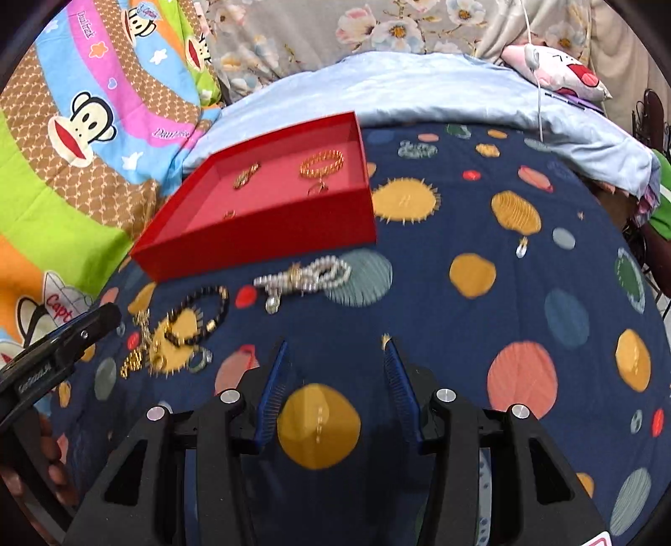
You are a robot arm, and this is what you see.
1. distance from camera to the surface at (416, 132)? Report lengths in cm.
33cm
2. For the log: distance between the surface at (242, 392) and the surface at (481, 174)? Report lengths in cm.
29cm
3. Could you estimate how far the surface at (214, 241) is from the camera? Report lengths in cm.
19cm
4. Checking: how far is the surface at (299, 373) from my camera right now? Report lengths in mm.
146mm
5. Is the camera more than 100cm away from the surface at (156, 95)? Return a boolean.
false
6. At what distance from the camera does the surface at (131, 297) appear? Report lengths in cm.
24cm
